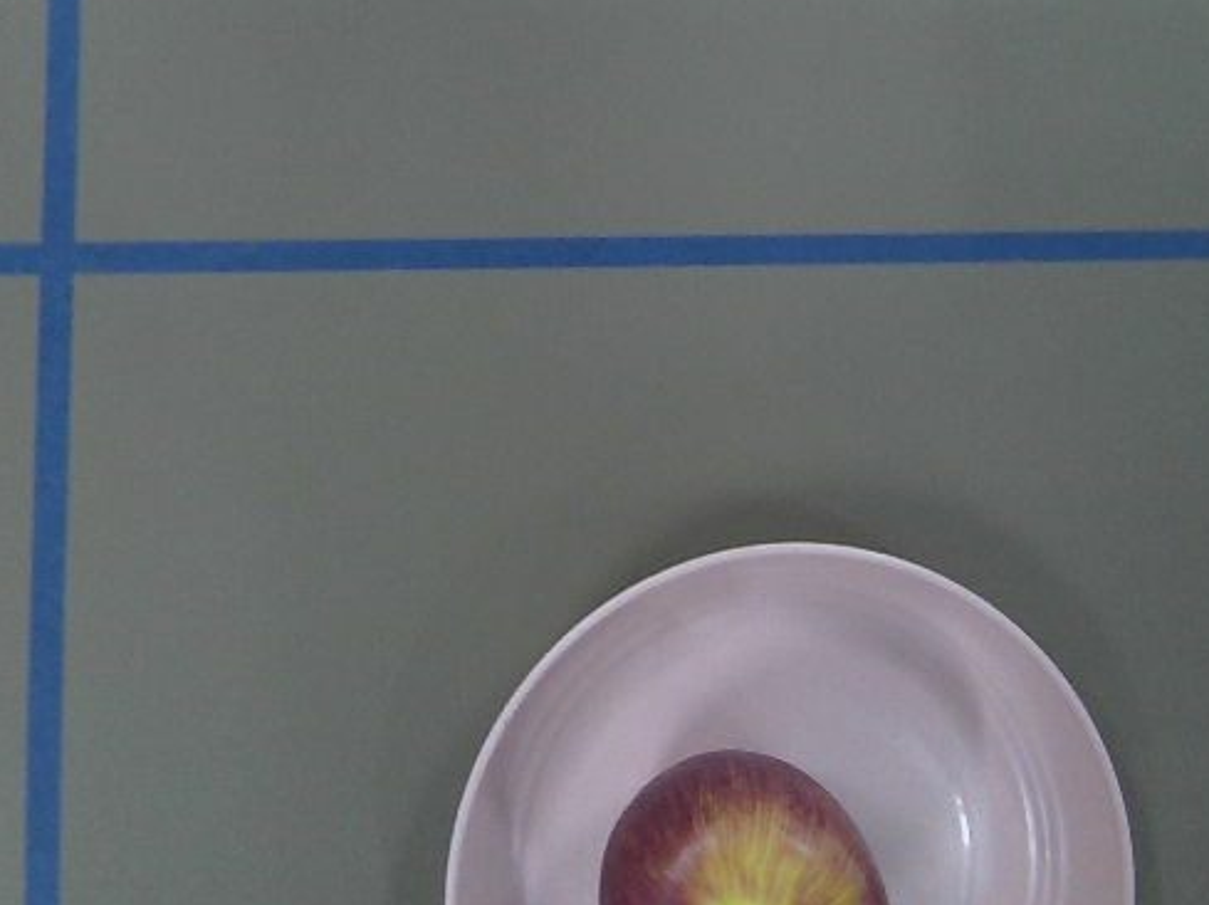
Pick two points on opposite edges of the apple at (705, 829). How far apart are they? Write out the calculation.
Physical size ≈ 6.5 cm
Edge pixels: (614, 829), (856, 829)
Size in the image = 856 − 614 = 242 px
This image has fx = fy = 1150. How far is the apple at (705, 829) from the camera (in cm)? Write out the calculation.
Distance = focal length × physical size / size in the image = 1150 × 6.5 / 242 = 30.9 cm
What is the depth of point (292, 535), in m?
0.359
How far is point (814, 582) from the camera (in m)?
0.351
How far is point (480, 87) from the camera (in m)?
0.373
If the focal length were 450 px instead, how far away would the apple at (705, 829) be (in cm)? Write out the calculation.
Distance = focal length × physical size / size in the image = 450 × 6.5 / 242 = 12.1 cm
